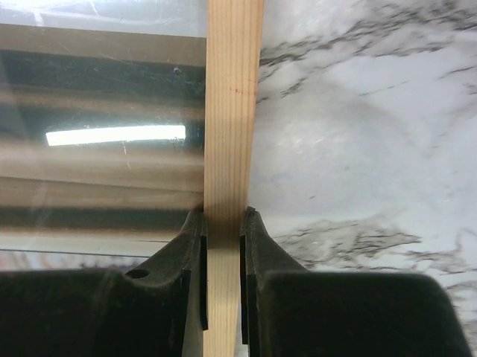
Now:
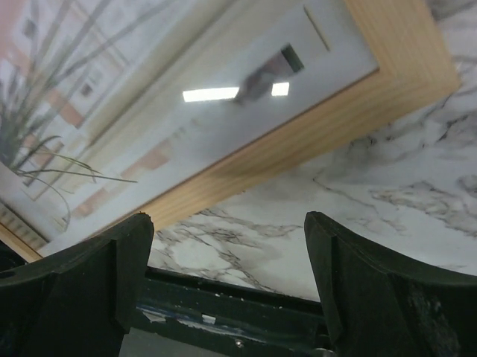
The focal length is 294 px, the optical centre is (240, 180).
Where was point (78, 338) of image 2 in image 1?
on the gripper
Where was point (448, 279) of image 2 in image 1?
on the gripper
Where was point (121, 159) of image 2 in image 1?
hidden
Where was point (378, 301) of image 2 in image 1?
on the gripper
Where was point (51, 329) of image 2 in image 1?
on the gripper
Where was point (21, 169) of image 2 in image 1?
out of view
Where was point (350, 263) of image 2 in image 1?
on the gripper
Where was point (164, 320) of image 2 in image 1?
out of view
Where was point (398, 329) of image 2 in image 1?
on the gripper
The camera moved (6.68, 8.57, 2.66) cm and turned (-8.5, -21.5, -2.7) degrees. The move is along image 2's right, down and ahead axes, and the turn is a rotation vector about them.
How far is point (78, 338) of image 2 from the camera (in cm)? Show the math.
Match in image 1: it moves with the camera, so can't triangulate
Estimated depth: about 8.2 cm
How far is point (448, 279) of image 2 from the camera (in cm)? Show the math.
Match in image 1: it moves with the camera, so can't triangulate
Estimated depth: about 6.3 cm
